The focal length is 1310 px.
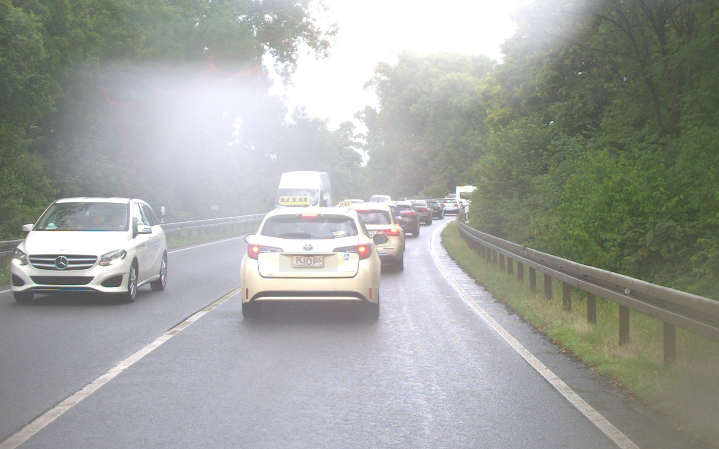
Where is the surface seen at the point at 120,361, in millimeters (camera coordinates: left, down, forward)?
(2231, 1272, 12272)

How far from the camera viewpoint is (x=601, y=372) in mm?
11614

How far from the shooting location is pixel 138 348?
44.9 feet

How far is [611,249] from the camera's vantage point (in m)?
19.8

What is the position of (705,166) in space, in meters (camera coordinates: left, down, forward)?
(-5.74, -0.96, 21.81)

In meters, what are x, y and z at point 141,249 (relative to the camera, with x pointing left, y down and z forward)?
(3.33, 0.38, 20.02)

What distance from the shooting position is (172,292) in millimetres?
21676

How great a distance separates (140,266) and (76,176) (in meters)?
25.9

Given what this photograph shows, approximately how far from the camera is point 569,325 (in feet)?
47.7

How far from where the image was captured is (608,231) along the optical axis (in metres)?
22.0

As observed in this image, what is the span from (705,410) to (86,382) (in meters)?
4.99

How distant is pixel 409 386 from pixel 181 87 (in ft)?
146

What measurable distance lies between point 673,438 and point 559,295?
1089 cm

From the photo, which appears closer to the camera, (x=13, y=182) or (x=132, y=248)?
(x=132, y=248)

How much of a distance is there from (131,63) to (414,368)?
36.8 meters

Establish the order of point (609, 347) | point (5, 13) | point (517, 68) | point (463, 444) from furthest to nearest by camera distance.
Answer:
1. point (517, 68)
2. point (5, 13)
3. point (609, 347)
4. point (463, 444)

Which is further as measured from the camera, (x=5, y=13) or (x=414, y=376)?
(x=5, y=13)

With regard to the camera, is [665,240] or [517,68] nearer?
[665,240]

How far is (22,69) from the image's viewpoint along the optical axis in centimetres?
3218

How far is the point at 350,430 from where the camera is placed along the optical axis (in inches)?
348

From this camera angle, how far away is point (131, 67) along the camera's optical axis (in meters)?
46.7

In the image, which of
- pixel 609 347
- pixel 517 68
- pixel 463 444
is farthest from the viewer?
pixel 517 68

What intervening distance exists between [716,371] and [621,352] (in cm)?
106
